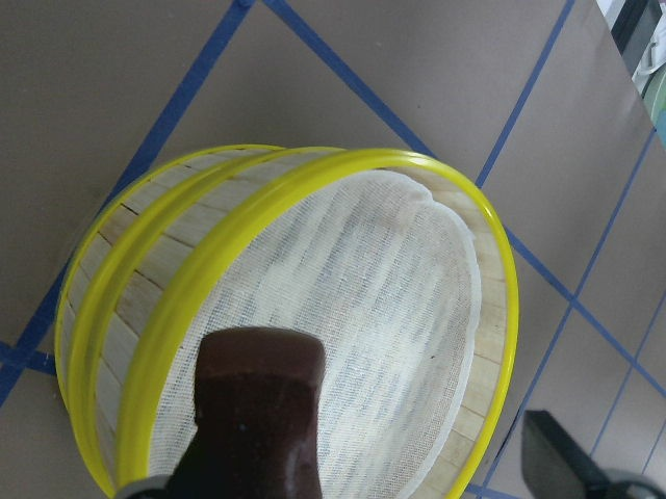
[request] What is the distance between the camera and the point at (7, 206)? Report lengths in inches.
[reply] Roughly 9.0 inches
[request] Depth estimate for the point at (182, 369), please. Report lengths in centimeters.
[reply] Roughly 19.7 centimeters
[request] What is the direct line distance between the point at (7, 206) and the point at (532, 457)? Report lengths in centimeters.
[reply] Roughly 24.6 centimeters
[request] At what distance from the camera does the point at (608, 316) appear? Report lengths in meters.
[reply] Roughly 0.617 meters
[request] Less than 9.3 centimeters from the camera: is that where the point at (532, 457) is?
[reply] No
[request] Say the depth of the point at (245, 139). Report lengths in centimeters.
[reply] Roughly 29.0 centimeters
